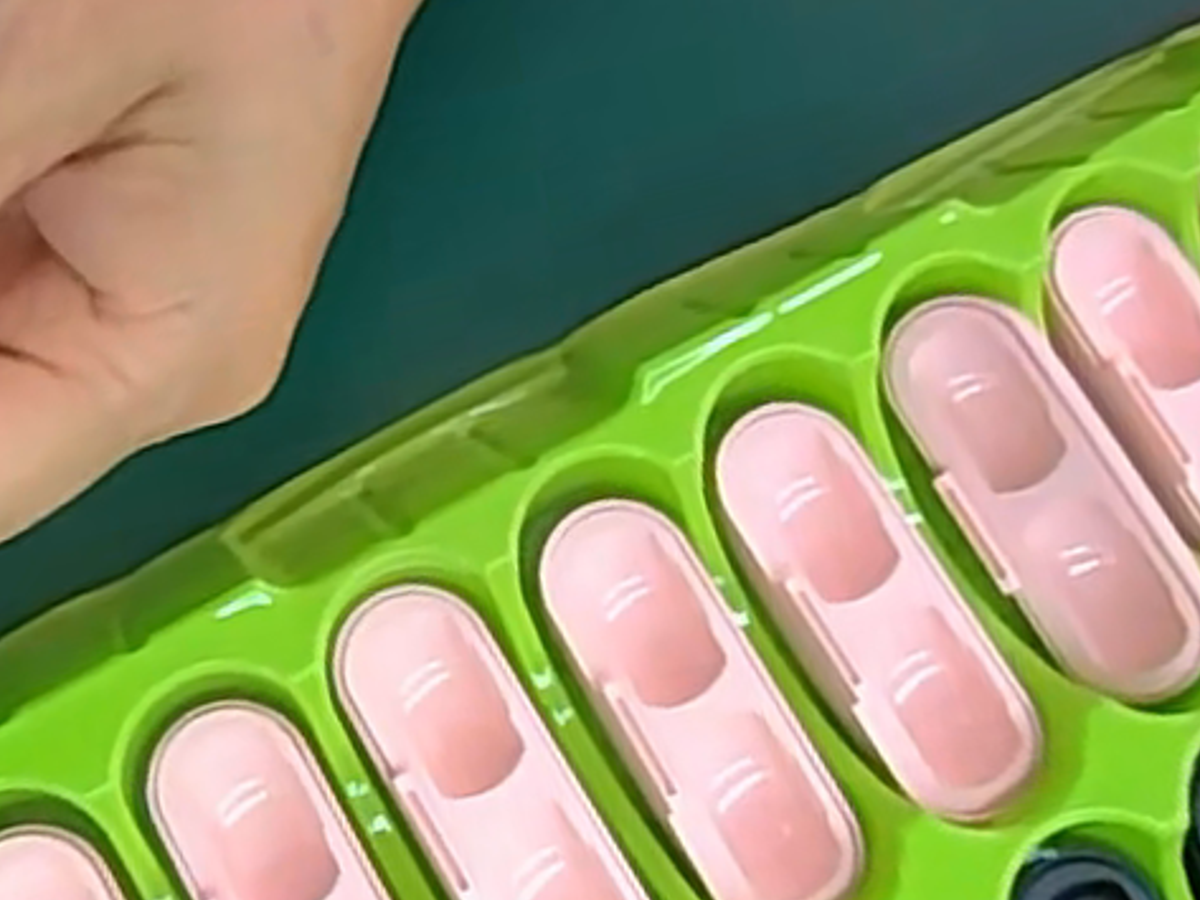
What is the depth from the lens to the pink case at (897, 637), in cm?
24.7
